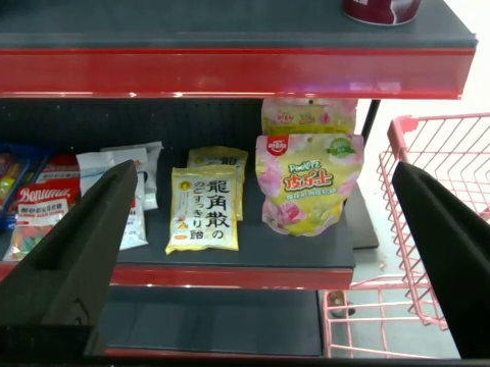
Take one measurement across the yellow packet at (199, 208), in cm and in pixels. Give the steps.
Real span: about 11.8 cm
Edges: (171, 209), (234, 208)
Span in the image = sqrt((234 - 171)^2 + (209 - 208)^2) = 63 px
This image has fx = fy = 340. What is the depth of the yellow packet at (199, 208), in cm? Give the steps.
Distance from the camera = focal length * real span / span in the image = 340 * 11.8 / 63 = 63.7 cm
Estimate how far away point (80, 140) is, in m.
0.760
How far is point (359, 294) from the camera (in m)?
1.026
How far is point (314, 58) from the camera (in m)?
0.262
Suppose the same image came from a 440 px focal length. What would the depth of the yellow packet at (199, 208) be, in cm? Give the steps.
Distance from the camera = focal length * real span / span in the image = 440 * 11.8 / 63 = 82.4 cm
